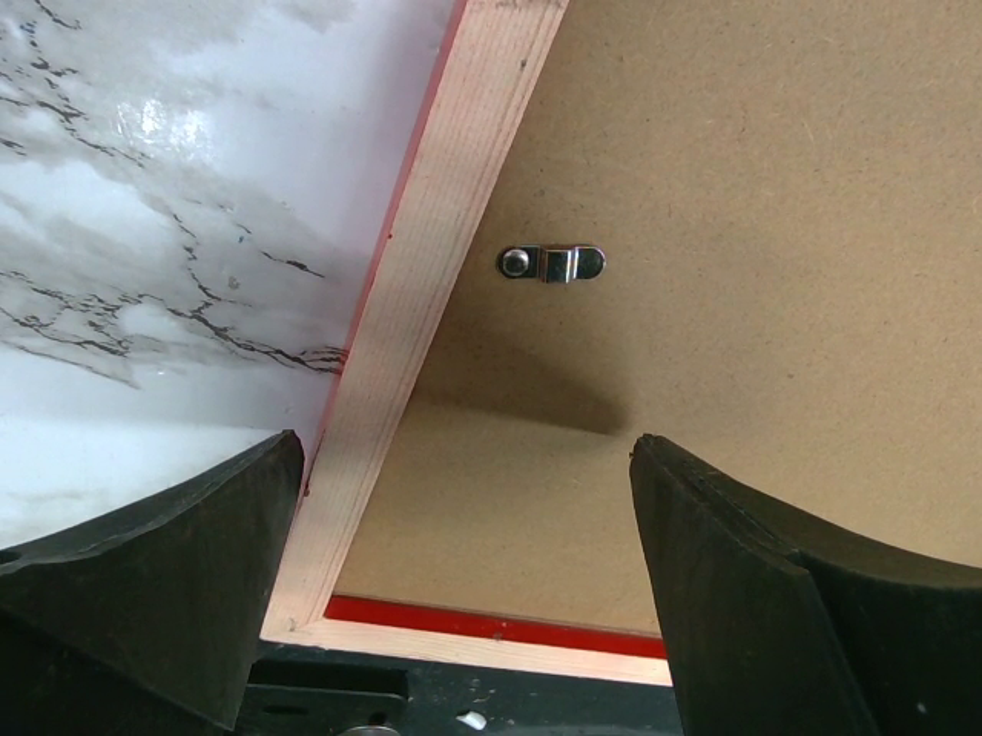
**What's the straight-line gap from fingertip to the brown backing board at 764,160?
[A] 0.094 metres
[B] 0.043 metres
[C] 0.064 metres**
[A] 0.094 metres

**Question for the scene: gripper goes 0.04 metres ahead in its facing direction — is the small metal clip still beyond it?
[A] No
[B] Yes**
[A] No

**Is the robot's tool lined up with the small metal clip, allowing 0.02 metres of error?
[A] No
[B] Yes**
[A] No

